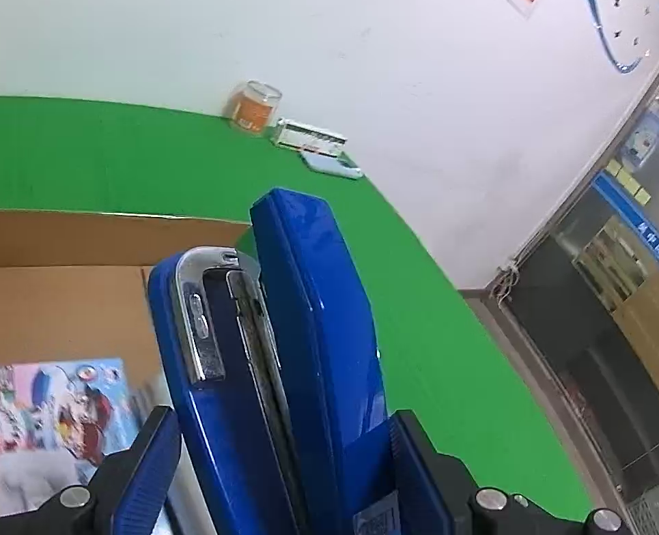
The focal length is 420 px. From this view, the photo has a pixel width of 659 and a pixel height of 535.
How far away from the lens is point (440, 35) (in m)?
0.923

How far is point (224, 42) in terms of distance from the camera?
71.4 centimetres

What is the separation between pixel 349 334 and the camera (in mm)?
105

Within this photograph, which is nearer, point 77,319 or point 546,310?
point 77,319

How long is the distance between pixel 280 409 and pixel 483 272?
226.4 cm

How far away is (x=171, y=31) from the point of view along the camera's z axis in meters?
0.643

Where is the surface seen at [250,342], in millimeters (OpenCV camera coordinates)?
(-23, 22, 120)

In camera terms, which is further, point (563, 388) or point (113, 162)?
point (563, 388)

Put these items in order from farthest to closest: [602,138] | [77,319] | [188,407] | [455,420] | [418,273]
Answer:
[602,138] > [418,273] > [455,420] > [77,319] > [188,407]

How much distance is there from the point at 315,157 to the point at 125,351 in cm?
64.3

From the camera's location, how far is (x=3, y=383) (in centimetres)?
23.8

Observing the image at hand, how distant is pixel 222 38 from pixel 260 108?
0.167 meters

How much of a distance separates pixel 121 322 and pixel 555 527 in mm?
401

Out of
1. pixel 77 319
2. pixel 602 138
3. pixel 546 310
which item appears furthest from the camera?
pixel 546 310

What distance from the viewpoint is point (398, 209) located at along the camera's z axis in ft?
4.558

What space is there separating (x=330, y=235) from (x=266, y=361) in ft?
0.134

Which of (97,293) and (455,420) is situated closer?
(97,293)

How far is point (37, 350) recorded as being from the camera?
306 millimetres

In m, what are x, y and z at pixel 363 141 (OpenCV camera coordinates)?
(0.096, -0.336, 1.092)

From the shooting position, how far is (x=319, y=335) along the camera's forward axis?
0.330 feet

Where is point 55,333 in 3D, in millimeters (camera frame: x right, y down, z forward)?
(-253, 58, 329)

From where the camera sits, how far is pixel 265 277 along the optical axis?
11.0 cm

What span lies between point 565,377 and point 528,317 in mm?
414
